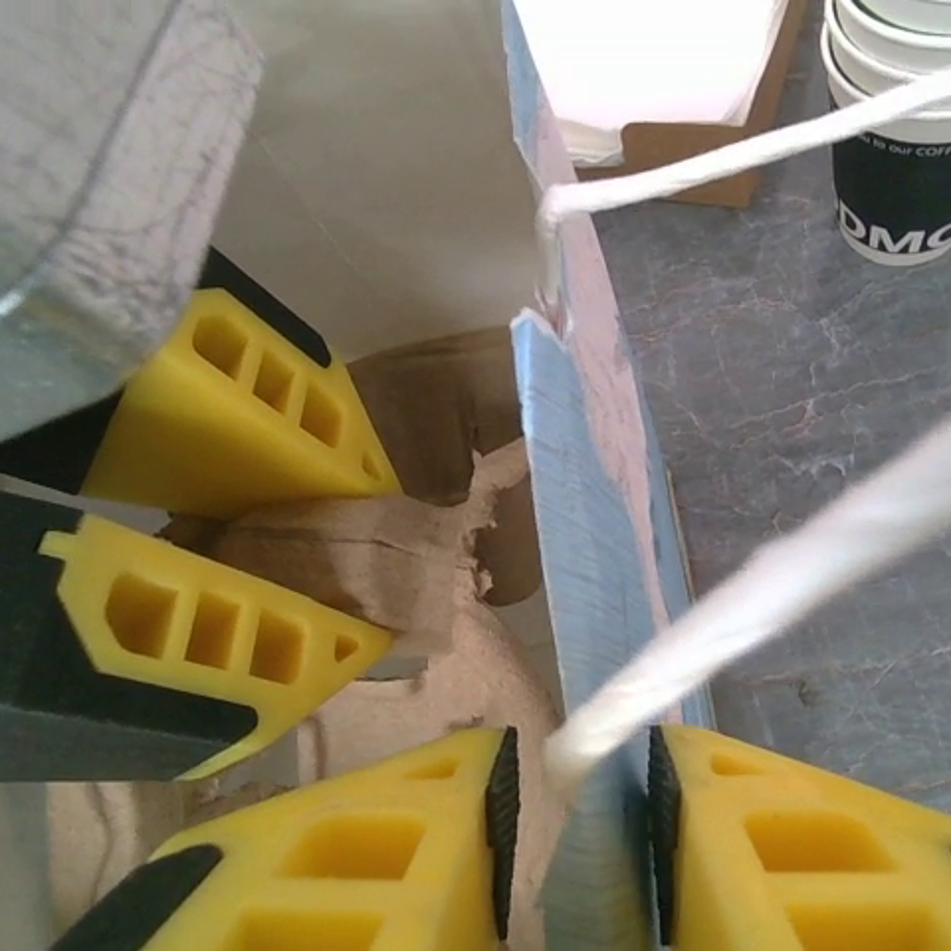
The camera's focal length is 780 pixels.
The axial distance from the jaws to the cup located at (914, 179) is 0.27 m.
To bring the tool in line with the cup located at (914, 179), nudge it right.
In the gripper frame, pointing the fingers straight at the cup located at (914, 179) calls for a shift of 0.14 m to the right and 0.04 m up.
